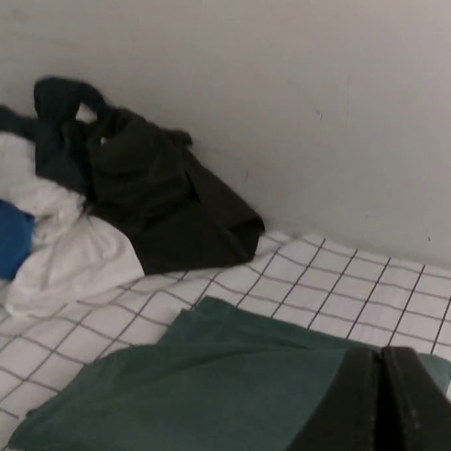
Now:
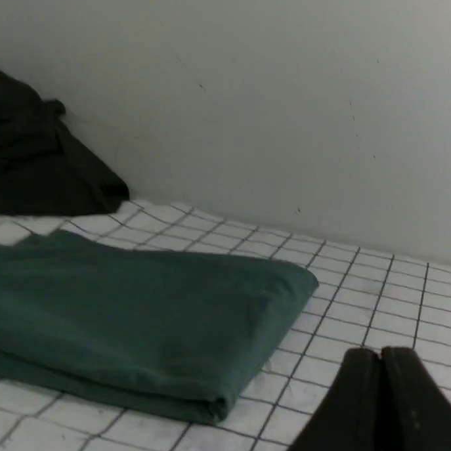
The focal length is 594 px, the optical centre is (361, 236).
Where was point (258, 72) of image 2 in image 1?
[378, 113]
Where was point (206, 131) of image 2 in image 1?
[330, 170]
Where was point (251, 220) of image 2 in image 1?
[382, 253]
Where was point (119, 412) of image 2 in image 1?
out of view
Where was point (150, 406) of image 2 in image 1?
out of view
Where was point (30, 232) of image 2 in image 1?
[181, 303]
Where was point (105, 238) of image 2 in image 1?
[247, 298]
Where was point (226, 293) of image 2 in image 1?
hidden
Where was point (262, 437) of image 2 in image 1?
out of view
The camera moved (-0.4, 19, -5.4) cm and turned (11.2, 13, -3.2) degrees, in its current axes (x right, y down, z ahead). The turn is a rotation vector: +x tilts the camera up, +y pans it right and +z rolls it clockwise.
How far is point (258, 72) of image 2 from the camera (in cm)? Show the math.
In image 1: (378, 113)
Lens distortion: small
Without the rotation = (378, 113) rotated by (-11.2, -13, 3.2) degrees = (246, 227)
Shift in y = 227 - 72 = 155 px
Pixels from centre = 227 - 236 = -9 px
Depth = (focal length * move down - pixels from centre * move ahead) / shift = (594 * 19 - (-9) * (-5.4)) / 155 = (11286 - 48.6) / 155 = 11237.4 / 155 = 72.5 cm
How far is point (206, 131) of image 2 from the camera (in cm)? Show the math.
In image 1: (330, 170)
Lens distortion: small
Without the rotation = (330, 170) rotated by (-11.2, -13, 3.2) degrees = (191, 281)
Shift in y = 281 - 131 = 150 px
Pixels from centre = 281 - 236 = 45 px
Depth = (focal length * move down - pixels from centre * move ahead) / shift = (594 * 19 - 45 * (-5.4)) / 150 = (11286 - (-243)) / 150 = 11529 / 150 = 76.9 cm
